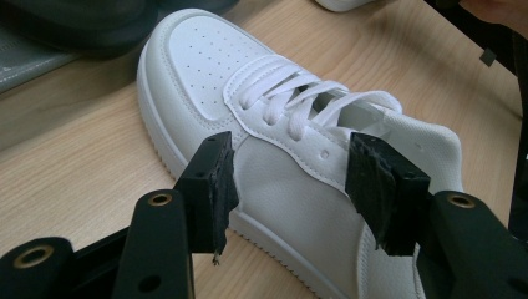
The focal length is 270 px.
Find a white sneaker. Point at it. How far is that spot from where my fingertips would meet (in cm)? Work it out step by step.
Where the fingertips would meet: pixel (288, 154), depth: about 11.2 cm
White sneaker: pixel (218, 85), depth: about 15.6 cm
Ahead = object depth - fingertip depth = 15.6 - 11.2 = 4.4 cm
Right of the fingertips: about -3.6 cm
Down from the fingertips: about -3.9 cm
Total distance = sqrt(ahead^2 + right^2 + down^2) = sqrt(4.4^2 + (-3.6)^2 + (-3.9)^2) = 6.9 cm
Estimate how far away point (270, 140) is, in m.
0.139
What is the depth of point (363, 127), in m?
0.138
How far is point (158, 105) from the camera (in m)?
0.163
